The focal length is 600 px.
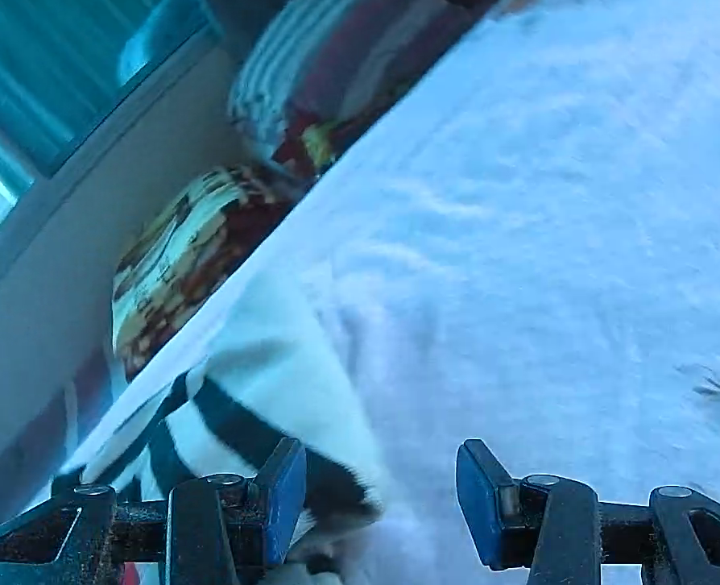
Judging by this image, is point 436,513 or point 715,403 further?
point 436,513

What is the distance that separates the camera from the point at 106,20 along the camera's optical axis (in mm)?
1678

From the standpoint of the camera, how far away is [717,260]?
15.5 cm

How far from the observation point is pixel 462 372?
19.6cm

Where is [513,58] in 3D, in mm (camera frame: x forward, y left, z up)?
(341, -93, 145)

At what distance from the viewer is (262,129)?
4.627 ft

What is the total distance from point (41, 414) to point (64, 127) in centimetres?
91.3

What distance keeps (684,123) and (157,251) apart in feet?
4.03

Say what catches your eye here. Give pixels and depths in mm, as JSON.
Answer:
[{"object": "bed", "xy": [664, 172], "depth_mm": 190}]

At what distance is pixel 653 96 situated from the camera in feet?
0.72

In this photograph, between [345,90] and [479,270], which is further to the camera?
[345,90]

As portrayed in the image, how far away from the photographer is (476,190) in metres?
0.27

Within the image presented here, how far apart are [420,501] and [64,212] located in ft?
5.71

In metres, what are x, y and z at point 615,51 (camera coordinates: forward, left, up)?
(0.263, -0.126, 0.121)

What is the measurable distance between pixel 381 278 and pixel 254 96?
4.137 feet

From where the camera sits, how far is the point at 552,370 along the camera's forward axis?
0.17 meters

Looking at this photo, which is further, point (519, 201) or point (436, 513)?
point (519, 201)

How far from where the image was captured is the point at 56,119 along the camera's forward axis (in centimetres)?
170.5
